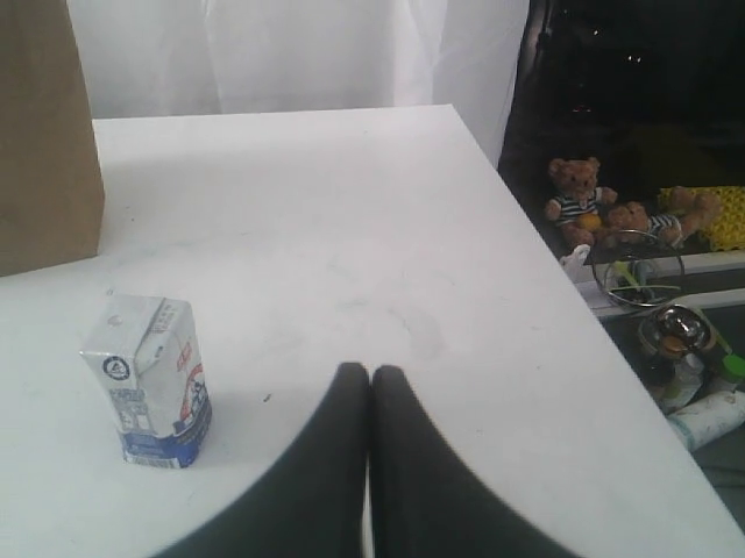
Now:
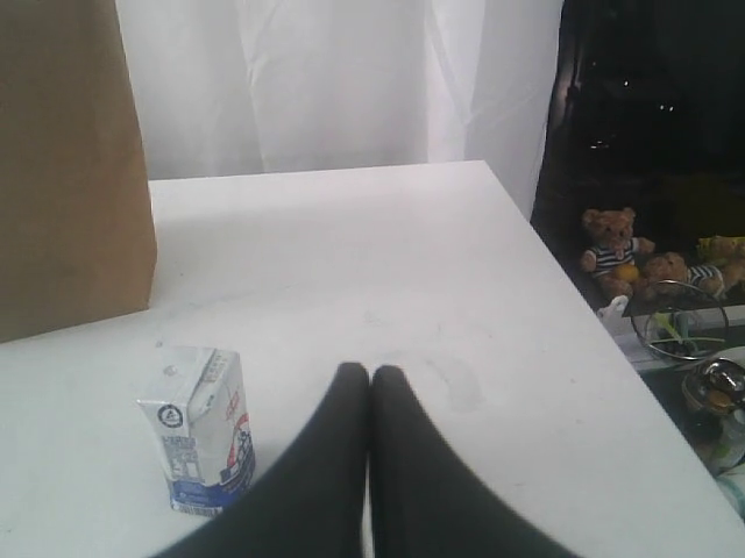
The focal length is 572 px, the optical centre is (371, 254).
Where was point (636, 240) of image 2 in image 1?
[599, 189]
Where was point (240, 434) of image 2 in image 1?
[194, 385]
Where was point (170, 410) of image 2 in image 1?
[116, 362]
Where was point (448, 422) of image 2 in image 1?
[410, 370]
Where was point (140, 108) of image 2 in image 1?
[85, 41]
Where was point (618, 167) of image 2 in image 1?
[585, 117]
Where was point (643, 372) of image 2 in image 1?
[603, 319]
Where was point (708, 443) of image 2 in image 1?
[661, 385]
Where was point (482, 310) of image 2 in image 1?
[446, 258]
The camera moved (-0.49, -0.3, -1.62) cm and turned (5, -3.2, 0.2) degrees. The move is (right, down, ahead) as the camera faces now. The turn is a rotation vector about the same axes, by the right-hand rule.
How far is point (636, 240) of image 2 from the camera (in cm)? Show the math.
In image 1: (599, 189)
Lens distortion: small
Without the rotation = (599, 189) rotated by (-5, 3.2, -0.2) degrees = (635, 237)
Parallax in y = 237 - 240 = -3 px, too small to triangulate
Estimated depth ~ 162.4 cm
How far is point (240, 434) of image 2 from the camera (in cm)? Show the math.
In image 1: (194, 385)
Lens distortion: small
Without the rotation = (194, 385) rotated by (-5, 3.2, -0.2) degrees = (225, 437)
Parallax in x = 225 - 240 = -15 px
Pixels from centre = 225 - 371 = -146 px
Depth = (focal length * move right - pixels from centre * move ahead) / parallax = (572 * (-0.49) - (-146) * (-1.62)) / (-15) = (-280.28 - 236.52) / (-15) = -516.8 / (-15) = 34.5 cm
